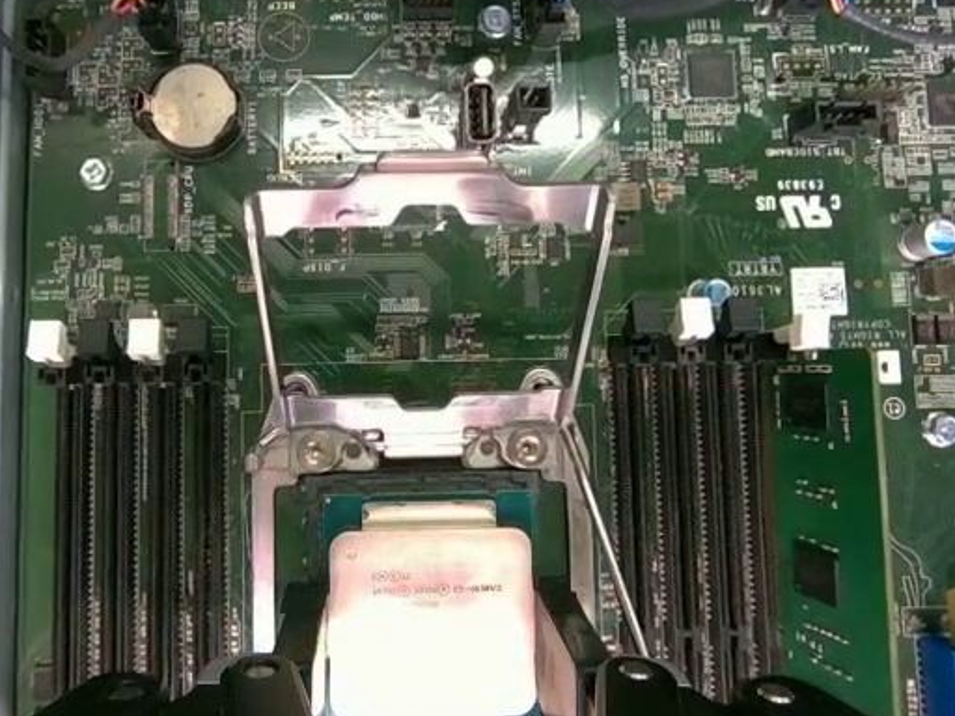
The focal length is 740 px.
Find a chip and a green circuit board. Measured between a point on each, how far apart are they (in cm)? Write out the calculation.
Chip: at (709, 68), depth: about 17.6 cm
Green circuit board: at (676, 112), depth: about 17.6 cm
Gap in the image plane: about 1.4 cm
Depth gap = 17.6 - 17.6 = 0.0 cm
Total distance = sqrt(gap in the image plane^2 + depth gap^2) = sqrt(1.4^2 + 0.0^2) = 1.4 cm
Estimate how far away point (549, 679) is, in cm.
13.8
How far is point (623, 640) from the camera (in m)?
0.162
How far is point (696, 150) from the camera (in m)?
0.175
